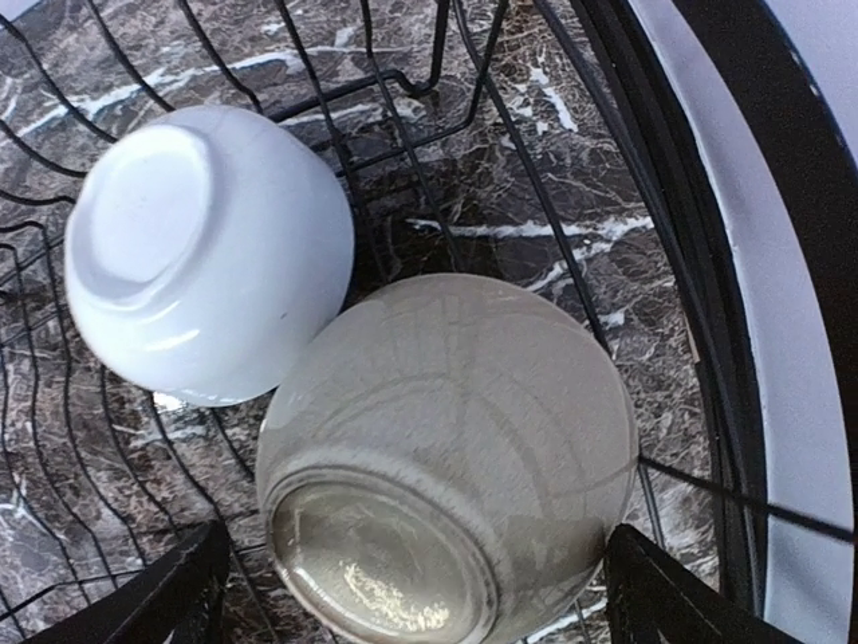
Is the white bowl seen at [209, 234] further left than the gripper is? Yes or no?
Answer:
yes
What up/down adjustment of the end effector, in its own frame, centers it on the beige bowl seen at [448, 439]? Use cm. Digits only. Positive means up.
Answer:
2.5
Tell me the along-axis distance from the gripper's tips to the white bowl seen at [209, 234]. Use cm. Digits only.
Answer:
5.1
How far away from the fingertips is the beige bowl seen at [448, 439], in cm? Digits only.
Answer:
2.8
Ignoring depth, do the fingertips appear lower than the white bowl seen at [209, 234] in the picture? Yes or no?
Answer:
yes
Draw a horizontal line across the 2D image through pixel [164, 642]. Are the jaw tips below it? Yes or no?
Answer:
no
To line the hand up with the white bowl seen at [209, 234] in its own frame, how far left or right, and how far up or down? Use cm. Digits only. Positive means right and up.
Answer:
[-5.7, 6.0]
